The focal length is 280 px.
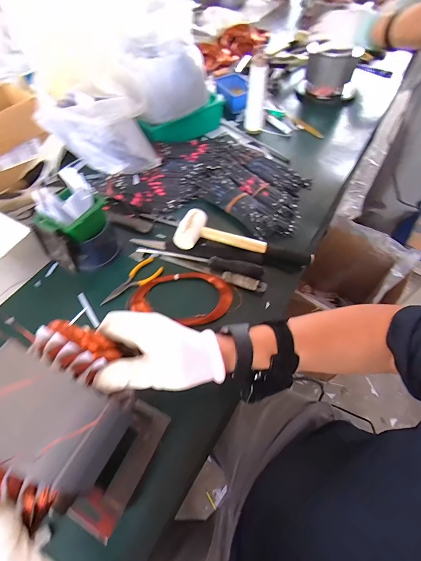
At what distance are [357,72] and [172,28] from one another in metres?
0.775

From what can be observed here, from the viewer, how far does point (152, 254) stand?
0.557 metres

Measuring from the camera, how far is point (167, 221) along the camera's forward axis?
0.614 meters

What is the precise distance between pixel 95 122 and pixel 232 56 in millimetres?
843

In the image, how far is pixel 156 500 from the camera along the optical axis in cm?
35.8

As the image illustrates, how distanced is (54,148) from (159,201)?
13.36 inches

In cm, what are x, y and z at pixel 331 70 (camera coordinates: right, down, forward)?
(36.3, -62.8, 84.2)

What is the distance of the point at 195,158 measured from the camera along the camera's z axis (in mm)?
709

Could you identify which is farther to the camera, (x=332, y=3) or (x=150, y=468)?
(x=332, y=3)

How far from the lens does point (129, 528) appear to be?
1.112ft

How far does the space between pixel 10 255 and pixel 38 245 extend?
0.047 meters

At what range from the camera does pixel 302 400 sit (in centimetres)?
56.7

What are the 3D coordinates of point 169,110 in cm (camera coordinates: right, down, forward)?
(-10.1, -42.4, 69.9)

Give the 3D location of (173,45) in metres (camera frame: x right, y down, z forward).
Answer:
(-0.077, -0.492, 0.588)

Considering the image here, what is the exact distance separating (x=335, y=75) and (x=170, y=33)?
0.507 meters

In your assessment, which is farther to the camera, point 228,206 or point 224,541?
point 228,206

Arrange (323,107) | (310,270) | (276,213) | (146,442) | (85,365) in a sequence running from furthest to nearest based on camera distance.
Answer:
1. (310,270)
2. (323,107)
3. (276,213)
4. (146,442)
5. (85,365)

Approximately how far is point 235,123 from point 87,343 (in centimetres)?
79.4

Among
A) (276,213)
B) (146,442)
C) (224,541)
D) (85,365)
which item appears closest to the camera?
(85,365)

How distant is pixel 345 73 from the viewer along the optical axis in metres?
0.841

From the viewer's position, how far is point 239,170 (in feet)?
2.142

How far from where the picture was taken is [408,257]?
898mm

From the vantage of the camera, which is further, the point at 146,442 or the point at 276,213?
the point at 276,213
